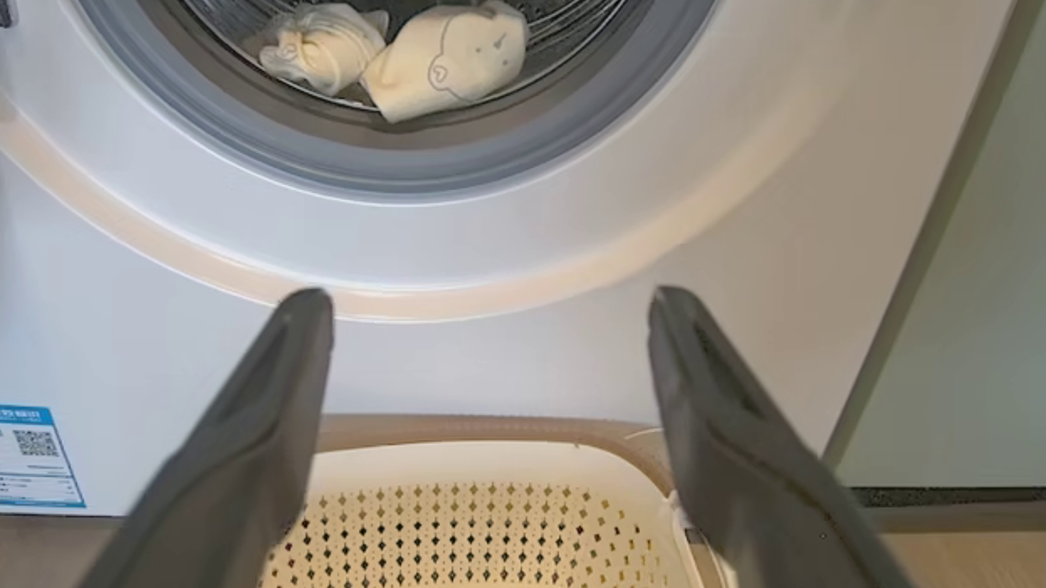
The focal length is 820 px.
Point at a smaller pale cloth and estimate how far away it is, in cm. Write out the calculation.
Location: (454, 59)
Opposite edges: (361, 78), (525, 37)
Size in the image = √((525 - 361)² + (78 - 37)²) = 169 px
Actual size ≈ 10.2 cm
Distance = focal length · actual size / size in the image = 820 · 10.2 / 169 = 49.5 cm
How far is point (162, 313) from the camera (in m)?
0.493
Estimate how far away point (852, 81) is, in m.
0.404
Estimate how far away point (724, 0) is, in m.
0.402
